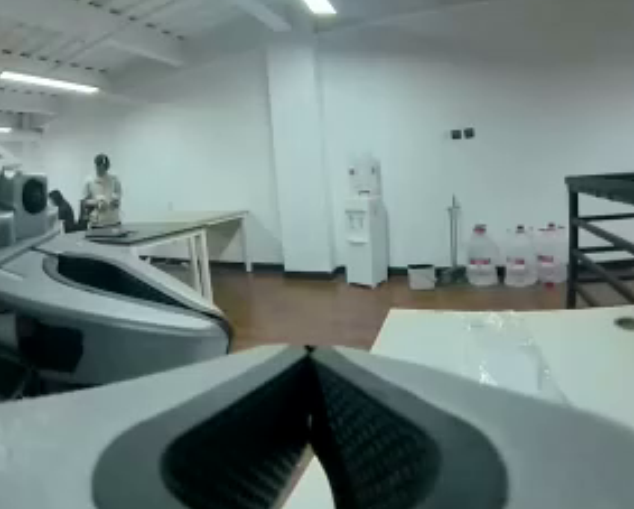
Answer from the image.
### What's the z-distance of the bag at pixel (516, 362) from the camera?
0.53 m

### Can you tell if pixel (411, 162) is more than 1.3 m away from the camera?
yes

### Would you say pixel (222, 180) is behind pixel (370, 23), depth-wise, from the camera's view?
yes

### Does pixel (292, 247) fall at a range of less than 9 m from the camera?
yes

